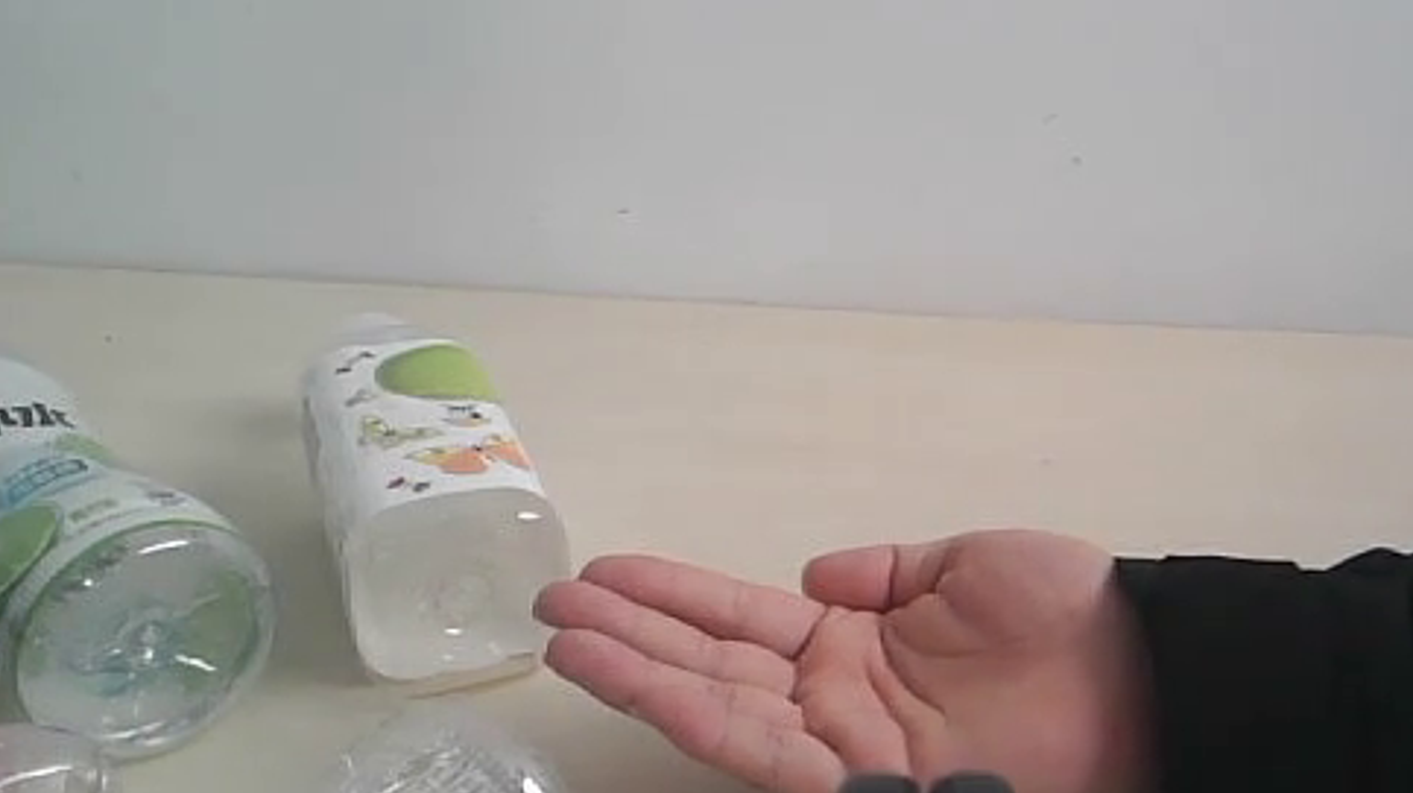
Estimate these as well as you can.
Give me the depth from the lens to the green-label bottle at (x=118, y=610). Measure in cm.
About 38.0 centimetres

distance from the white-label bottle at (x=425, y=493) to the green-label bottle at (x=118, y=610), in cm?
About 8.1 centimetres

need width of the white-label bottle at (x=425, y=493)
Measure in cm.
About 6.1 centimetres

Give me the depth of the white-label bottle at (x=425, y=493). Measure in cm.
About 41.1 centimetres

